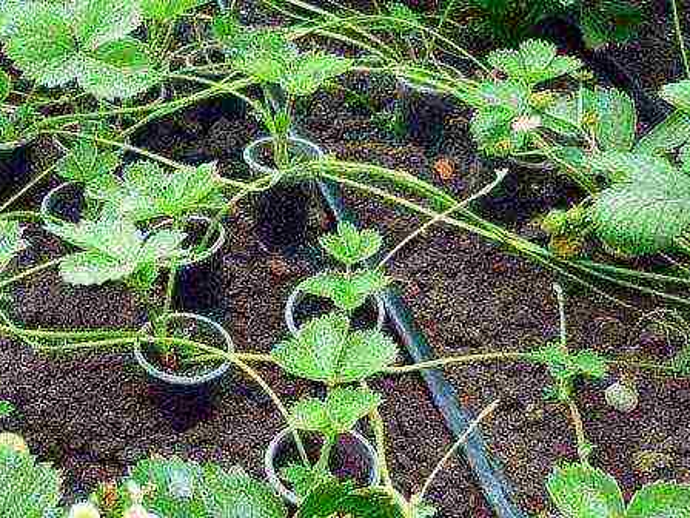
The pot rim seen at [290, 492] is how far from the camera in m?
roughly 1.36 m

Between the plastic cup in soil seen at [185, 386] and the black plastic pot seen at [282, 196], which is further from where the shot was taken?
the black plastic pot

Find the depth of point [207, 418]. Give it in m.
roughly 1.52 m

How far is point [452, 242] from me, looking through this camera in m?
roughly 1.76 m

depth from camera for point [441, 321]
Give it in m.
roughly 1.66 m

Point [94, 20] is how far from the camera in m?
roughly 1.53 m

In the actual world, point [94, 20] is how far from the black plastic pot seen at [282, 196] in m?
roughly 0.31 m

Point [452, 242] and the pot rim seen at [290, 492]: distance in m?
roughly 0.48 m

